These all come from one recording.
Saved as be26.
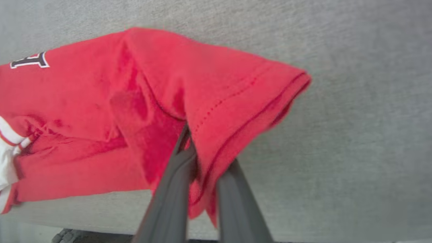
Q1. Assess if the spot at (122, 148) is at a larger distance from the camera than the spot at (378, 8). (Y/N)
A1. Y

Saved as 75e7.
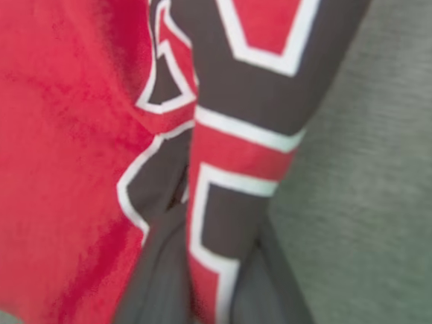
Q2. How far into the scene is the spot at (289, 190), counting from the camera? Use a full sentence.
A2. The camera sees the spot at (289, 190) at a depth of 12.0 cm.

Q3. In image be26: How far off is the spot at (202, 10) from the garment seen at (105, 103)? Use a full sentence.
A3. A string stretched from the garment seen at (105, 103) to the spot at (202, 10) would measure 11.3 cm.

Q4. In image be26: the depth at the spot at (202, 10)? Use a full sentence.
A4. The distance between the lens and the spot at (202, 10) is 14.3 cm.

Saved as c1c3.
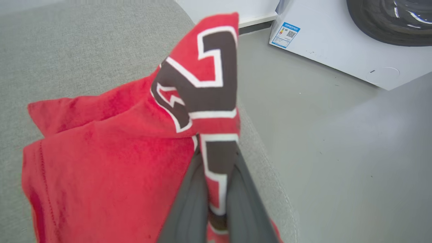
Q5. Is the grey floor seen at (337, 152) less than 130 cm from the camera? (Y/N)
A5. Y

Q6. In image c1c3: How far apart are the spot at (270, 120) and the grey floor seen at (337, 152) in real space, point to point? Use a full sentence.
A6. The spot at (270, 120) and the grey floor seen at (337, 152) are 26.6 cm apart.

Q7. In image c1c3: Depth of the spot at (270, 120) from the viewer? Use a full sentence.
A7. The camera sees the spot at (270, 120) at a depth of 58.9 cm.

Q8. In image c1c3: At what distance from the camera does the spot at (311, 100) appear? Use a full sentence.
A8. Relative to the camera, the spot at (311, 100) sits at a depth of 64.2 cm.

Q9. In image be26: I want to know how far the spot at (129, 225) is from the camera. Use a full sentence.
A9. The image puts the spot at (129, 225) at a depth of 18.6 cm.

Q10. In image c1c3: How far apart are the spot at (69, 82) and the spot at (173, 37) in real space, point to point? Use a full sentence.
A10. The straight-line distance between the spot at (69, 82) and the spot at (173, 37) is 14.3 cm.

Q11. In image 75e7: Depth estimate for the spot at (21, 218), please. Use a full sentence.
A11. The spot at (21, 218) lies at roughly 12.7 cm from the camera.

